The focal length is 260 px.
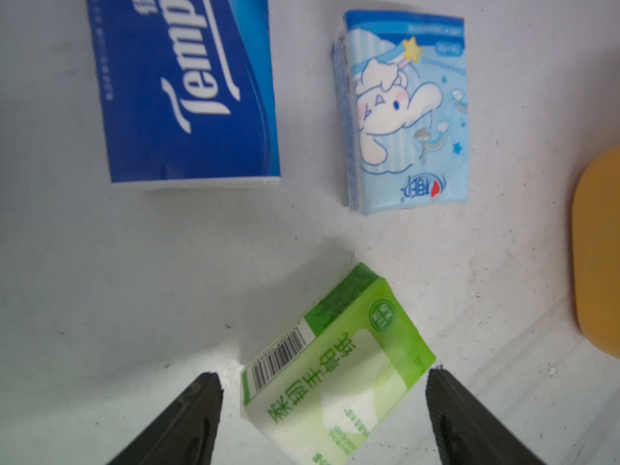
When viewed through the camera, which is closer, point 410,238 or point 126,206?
point 126,206

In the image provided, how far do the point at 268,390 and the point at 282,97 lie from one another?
0.110 meters

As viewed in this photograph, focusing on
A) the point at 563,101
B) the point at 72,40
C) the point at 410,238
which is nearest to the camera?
the point at 72,40

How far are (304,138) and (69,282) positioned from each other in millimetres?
104

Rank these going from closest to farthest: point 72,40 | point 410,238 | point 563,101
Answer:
point 72,40
point 410,238
point 563,101

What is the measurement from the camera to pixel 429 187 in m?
0.106

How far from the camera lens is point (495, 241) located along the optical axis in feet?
0.511

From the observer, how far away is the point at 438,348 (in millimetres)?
152

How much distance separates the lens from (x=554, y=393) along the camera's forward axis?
192mm

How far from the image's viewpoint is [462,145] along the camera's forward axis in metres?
0.108

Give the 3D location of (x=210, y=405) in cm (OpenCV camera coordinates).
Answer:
(-3.2, 5.2, 8.4)

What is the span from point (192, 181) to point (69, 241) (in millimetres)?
55

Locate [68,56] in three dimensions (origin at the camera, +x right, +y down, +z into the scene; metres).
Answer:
(-0.082, -0.056, 0.090)

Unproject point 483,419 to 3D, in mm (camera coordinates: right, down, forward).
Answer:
(45, 45, 66)

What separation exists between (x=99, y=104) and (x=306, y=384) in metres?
0.122

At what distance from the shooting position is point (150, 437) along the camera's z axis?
0.063 m

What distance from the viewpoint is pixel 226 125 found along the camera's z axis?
82 mm

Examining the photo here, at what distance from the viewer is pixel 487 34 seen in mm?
137

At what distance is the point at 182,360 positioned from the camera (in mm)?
112

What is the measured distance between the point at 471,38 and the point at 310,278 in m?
0.142

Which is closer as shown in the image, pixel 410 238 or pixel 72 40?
pixel 72 40

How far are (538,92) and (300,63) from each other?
145 mm

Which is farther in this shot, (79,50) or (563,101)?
(563,101)
